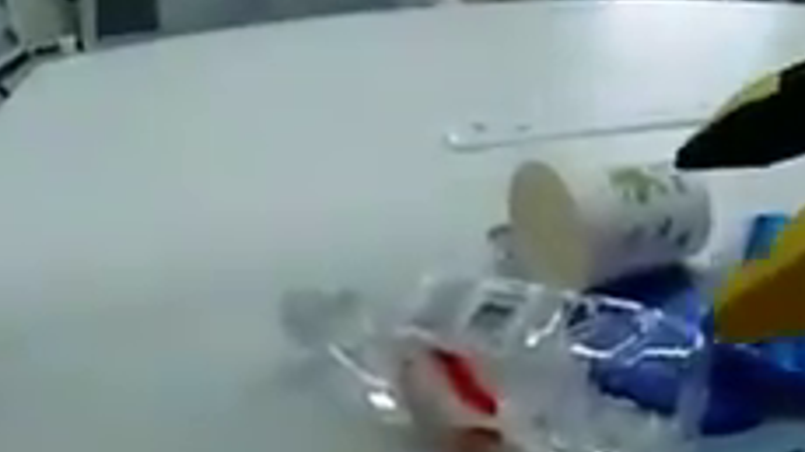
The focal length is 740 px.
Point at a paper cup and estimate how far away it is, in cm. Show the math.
Pixel: (593, 226)
Endpoints: (608, 283), (611, 170)
Size in pixels = √((611 − 608)² + (283 − 170)²) = 113 px
Physical size ≈ 5.0 cm
Distance = focal length × physical size / size in pixels = 740 × 5.0 / 113 = 32.7 cm
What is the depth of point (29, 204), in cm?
47.1
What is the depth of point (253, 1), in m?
1.169
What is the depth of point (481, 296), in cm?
26.6
